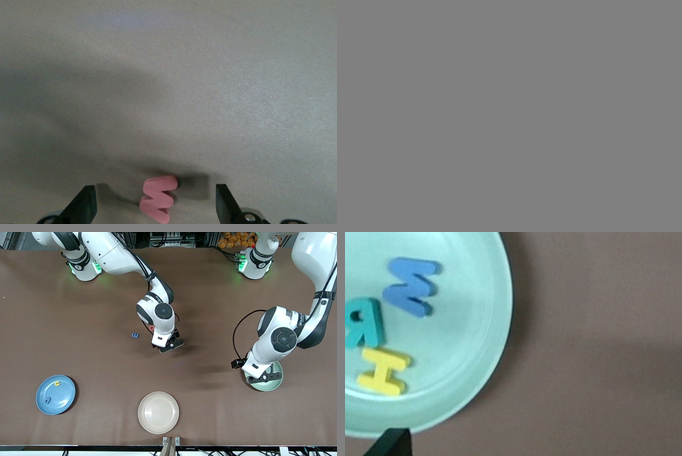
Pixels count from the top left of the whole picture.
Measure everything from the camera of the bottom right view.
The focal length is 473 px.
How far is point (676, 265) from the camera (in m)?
0.31
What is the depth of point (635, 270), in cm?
31.4
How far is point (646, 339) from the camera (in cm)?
32.1
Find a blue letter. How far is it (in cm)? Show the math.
Location: (413, 285)
Edges: (405, 312), (416, 260)
Size in the image = √((416 − 405)² + (312 − 260)²) = 53 px
True size ≈ 3.7 cm
Distance from the camera = focal length × true size ÷ size in the image = 473 × 3.7 ÷ 53 = 33.0 cm
